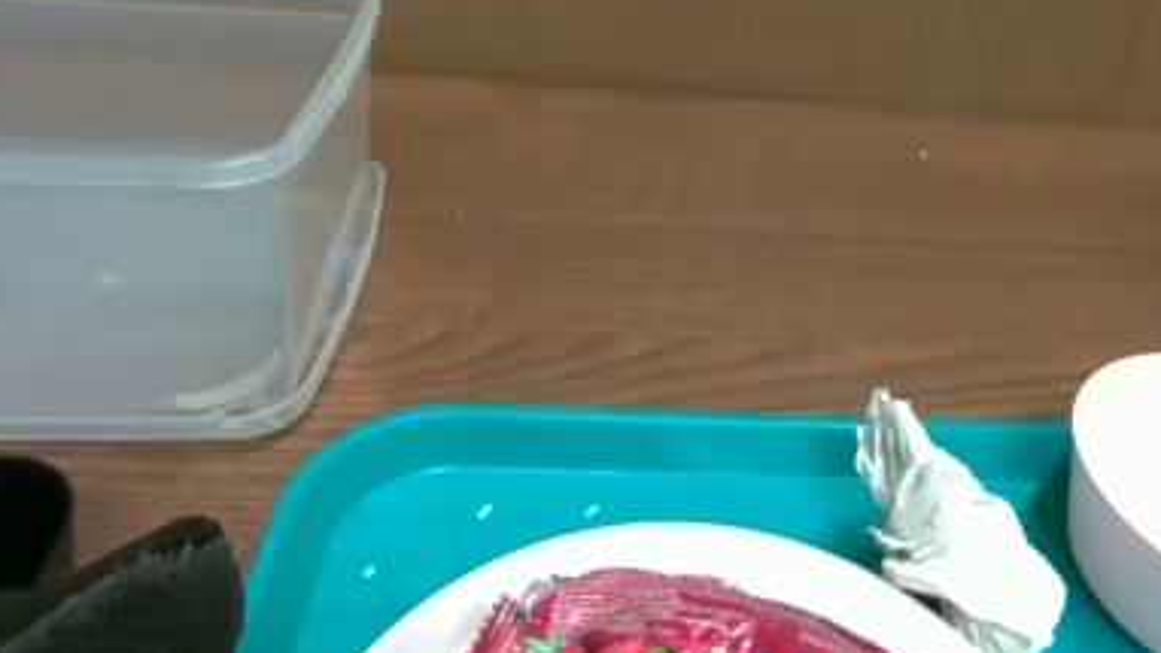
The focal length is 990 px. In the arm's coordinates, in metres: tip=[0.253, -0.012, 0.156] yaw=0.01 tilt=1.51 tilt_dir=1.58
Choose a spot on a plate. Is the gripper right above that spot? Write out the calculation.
Plate: at (761, 557)
Spot straight below the gripper: below the image
Error right in the image ≈ 0.031 m
Error up in the image ≈ 0.131 m
Image right, in the arm's axes = (cos(yaw), sin(yaw)) = (cos(0.01), sin(0.01)) = (1.000, 0.010)
Image up, in the arm's axes = (-sin(yaw), cos(yaw)) = (-0.010, 1.000)
Move = error right · image right + error up · image up = 0.031 · (1.000, 0.010) + 0.131 · (-0.010, 1.000) = (0.030, 0.131) m
New position = tip + move = (0.253, -0.012) + (0.030, 0.131) = (0.283, 0.119) m
Length of the move = √(0.030² + 0.131²) = 0.134 m
Lined up (within 0.02 m)? 0.134 ≥ 0.02, so no
